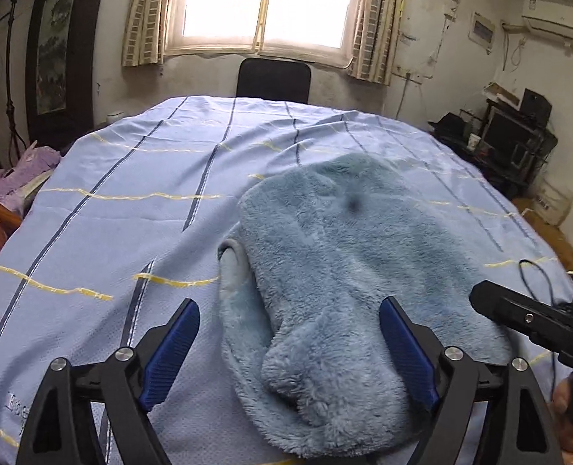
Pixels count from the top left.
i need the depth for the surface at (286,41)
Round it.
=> 122 cm
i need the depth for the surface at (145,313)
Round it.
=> 17 cm
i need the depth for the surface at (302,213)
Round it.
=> 15 cm
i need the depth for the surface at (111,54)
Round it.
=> 105 cm
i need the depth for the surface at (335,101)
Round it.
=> 144 cm
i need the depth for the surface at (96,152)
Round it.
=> 35 cm
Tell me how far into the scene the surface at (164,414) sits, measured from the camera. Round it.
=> 11 cm
